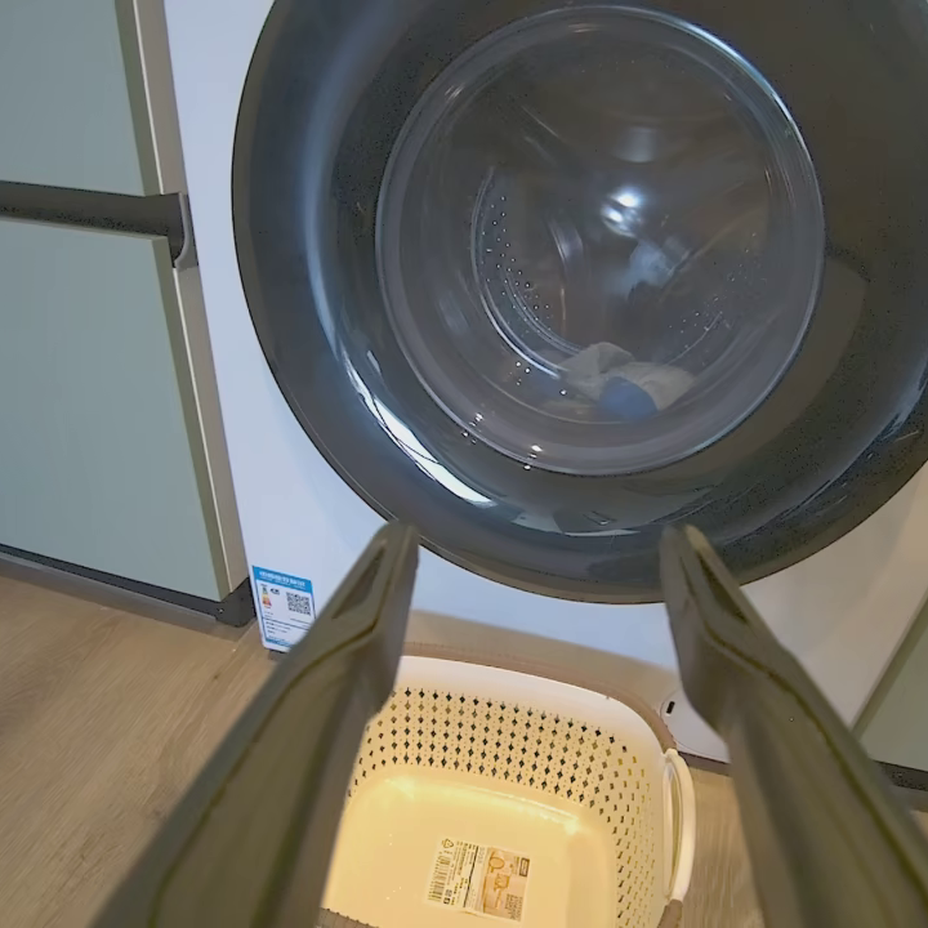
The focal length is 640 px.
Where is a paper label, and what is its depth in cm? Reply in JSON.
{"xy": [477, 878], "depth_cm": 53.4}
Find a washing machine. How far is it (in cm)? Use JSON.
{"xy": [620, 262], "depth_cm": 43.3}
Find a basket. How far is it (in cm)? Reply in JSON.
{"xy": [517, 813], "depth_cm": 58.5}
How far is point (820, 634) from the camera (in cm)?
52.2
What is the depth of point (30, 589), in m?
0.802
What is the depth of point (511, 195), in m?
0.432
